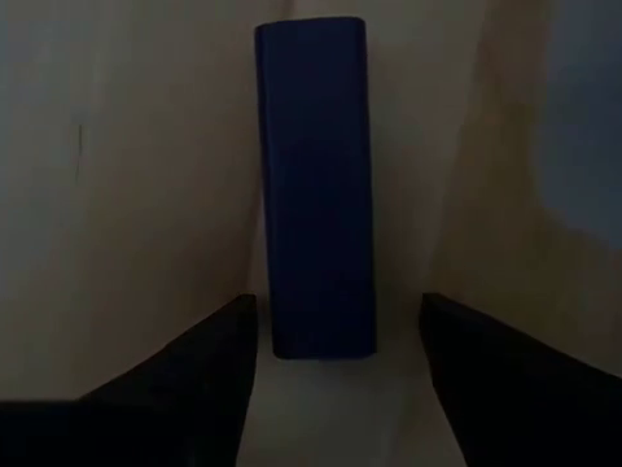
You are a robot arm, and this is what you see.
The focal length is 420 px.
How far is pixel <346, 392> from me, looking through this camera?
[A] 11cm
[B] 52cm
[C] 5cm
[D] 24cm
A
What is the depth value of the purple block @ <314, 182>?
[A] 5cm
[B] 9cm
B
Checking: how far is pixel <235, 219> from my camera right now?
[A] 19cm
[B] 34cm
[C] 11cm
C
